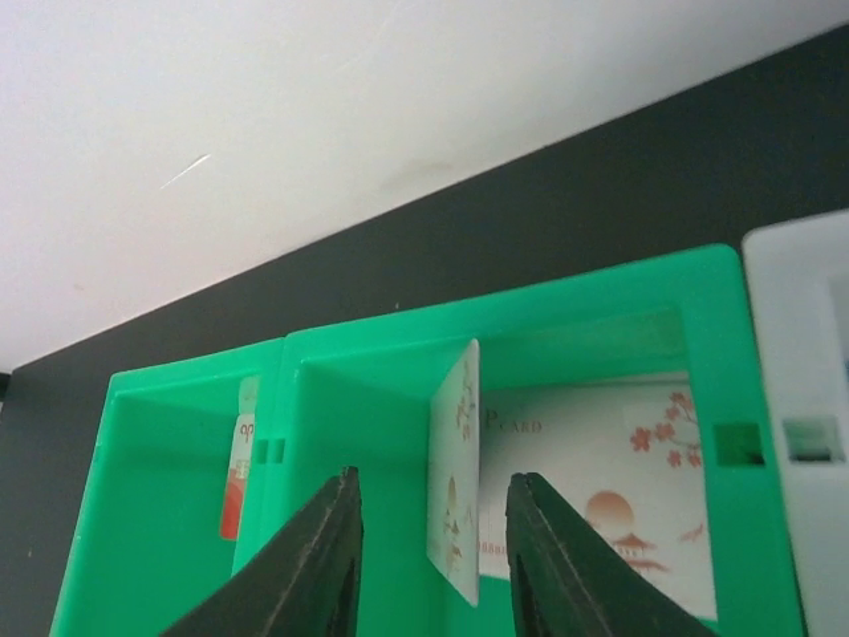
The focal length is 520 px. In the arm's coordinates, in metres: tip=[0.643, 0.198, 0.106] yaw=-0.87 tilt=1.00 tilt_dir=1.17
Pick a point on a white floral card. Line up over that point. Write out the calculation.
White floral card: at (454, 479)
Where the gripper would land: (491, 506)
Error right in the picture ~ -0.018 m
Error up in the picture ~ 0.007 m
Picture right, in the arm's axes = (cos(yaw), sin(yaw)) = (cos(-0.87), sin(-0.87)) = (0.645, -0.764)
Picture up, in the arm's axes = (-sin(yaw), cos(yaw)) = (0.764, 0.645)
Move = error right * picture right + error up * picture up = -0.018 * (0.645, -0.764) + 0.007 * (0.764, 0.645) = (-0.006, 0.018) m
Goal = tip + move = (0.643, 0.198) + (-0.006, 0.018) = (0.637, 0.216) m
Distance to move = sqrt((-0.006)**2 + 0.018**2) = 0.019 m
Lined up already (within 0.02 m)? 0.019 < 0.02, so yes
